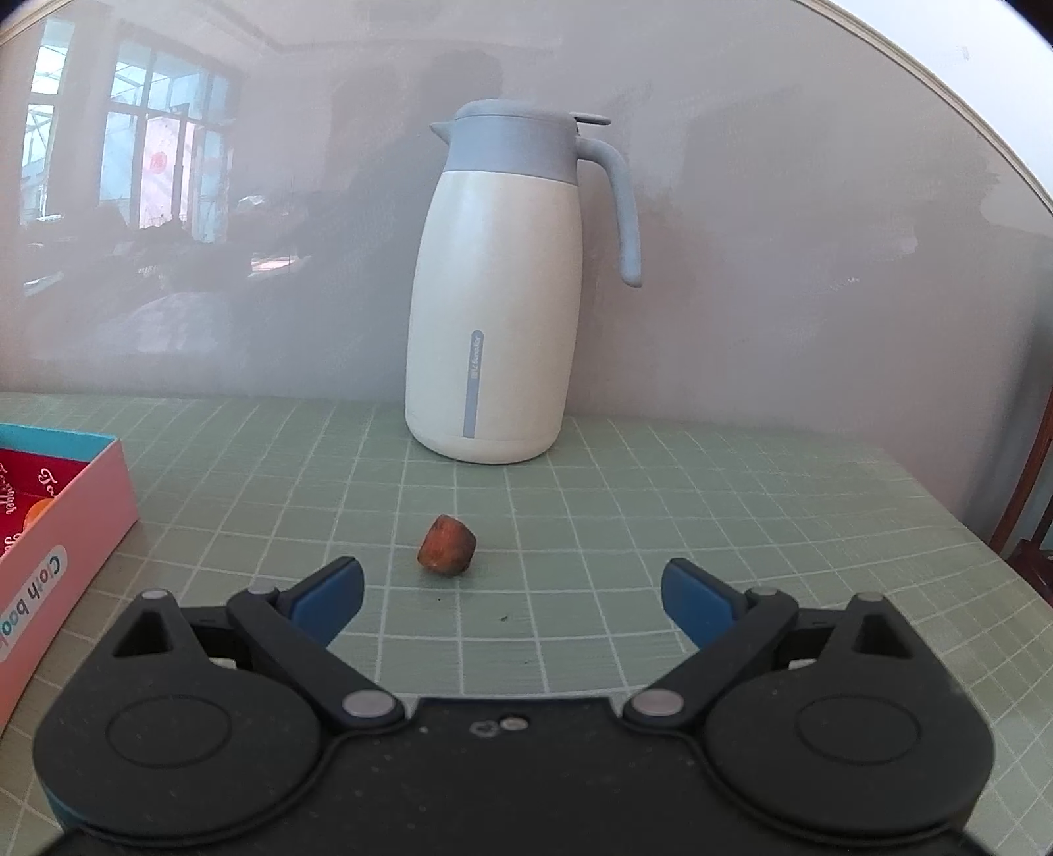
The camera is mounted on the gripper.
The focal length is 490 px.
Between the white thermos jug at (x=501, y=290) and the small reddish-brown fruit at (x=448, y=547), the distance is 17 cm.
